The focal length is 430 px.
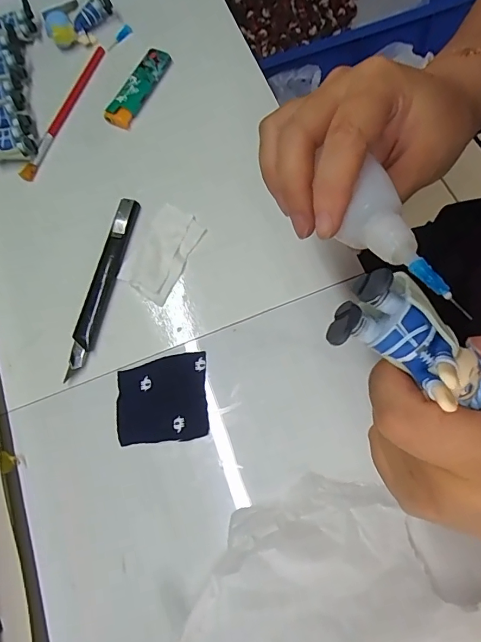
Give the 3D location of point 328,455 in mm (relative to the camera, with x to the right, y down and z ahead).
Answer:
(54, 83, 268)

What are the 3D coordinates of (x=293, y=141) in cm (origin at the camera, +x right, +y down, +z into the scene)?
(2.3, -7.7, 18.6)

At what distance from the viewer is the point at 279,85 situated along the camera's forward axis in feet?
2.561

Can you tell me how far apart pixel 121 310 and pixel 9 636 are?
0.206m

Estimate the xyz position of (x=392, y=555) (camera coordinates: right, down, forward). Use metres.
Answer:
(0.082, 0.127, 0.235)

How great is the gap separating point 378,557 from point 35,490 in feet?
0.712

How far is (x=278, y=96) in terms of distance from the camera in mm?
798

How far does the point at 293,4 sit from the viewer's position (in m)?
0.925

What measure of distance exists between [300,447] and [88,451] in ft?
0.462

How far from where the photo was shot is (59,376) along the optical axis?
307mm

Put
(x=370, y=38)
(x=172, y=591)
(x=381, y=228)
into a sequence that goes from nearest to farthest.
(x=381, y=228) < (x=172, y=591) < (x=370, y=38)

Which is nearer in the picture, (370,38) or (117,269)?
(117,269)

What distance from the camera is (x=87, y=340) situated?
30.7cm

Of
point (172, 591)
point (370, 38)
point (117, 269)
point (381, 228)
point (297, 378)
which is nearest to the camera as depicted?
point (381, 228)

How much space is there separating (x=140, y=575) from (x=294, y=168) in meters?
0.243

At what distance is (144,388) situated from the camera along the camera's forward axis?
0.298 m

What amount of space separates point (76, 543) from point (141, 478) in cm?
5.6

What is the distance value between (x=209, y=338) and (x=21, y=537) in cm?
17.4

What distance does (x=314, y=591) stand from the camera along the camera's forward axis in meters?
0.232

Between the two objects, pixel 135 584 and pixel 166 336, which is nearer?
pixel 135 584

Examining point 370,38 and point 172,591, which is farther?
point 370,38

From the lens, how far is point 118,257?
32.5 cm

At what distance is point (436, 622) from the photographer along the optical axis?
0.694 feet
